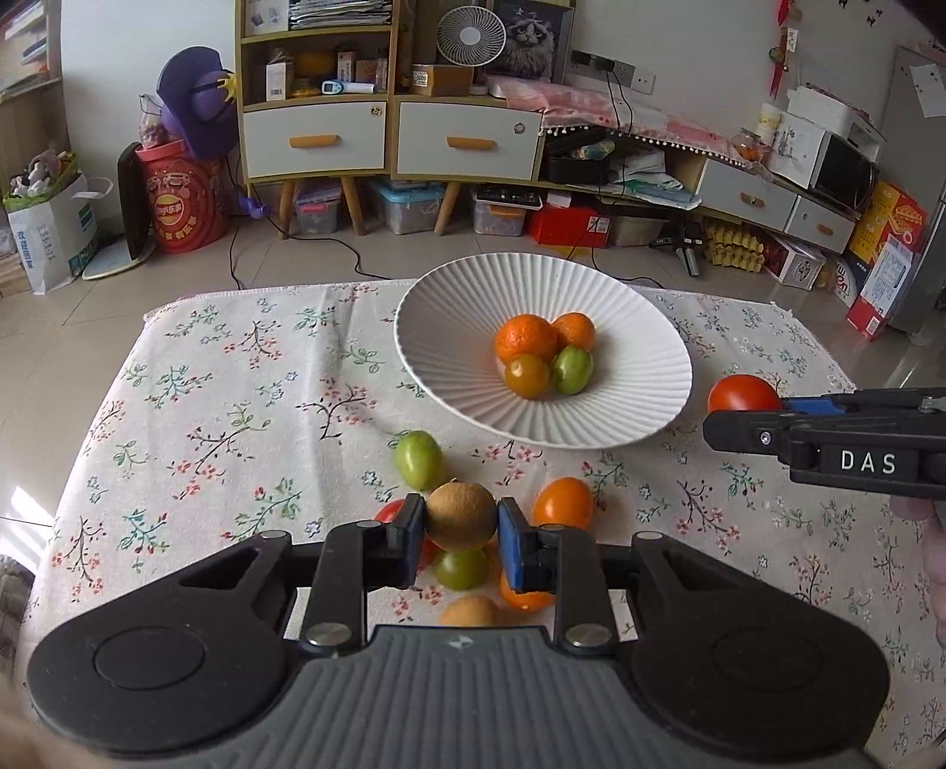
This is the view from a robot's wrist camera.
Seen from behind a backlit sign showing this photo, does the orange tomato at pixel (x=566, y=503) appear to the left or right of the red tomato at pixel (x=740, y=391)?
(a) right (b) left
a

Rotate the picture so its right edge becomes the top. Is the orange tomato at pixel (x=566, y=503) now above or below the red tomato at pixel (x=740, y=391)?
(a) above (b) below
b

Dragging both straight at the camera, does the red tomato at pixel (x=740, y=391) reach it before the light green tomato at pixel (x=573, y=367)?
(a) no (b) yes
b

